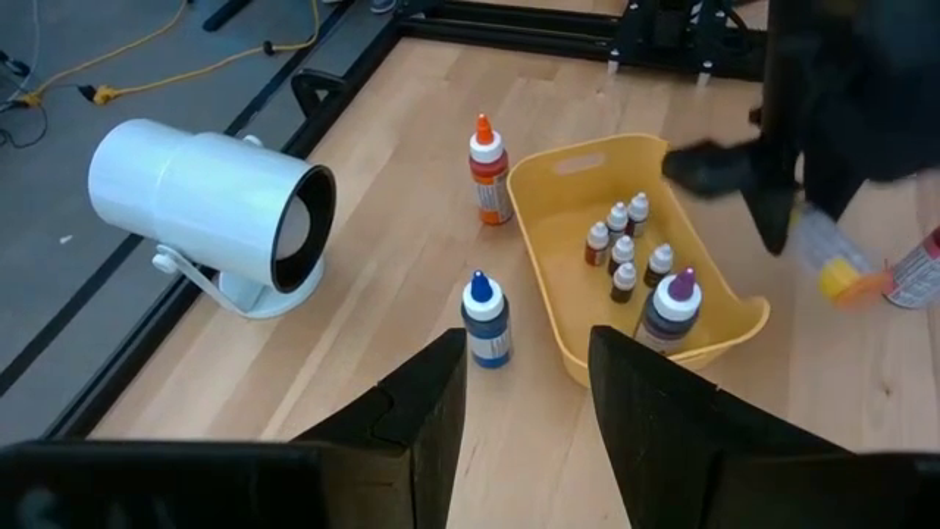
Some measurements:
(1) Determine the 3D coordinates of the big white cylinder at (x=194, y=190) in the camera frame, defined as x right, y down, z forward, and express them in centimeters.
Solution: (-19.8, -5.6, 33.5)
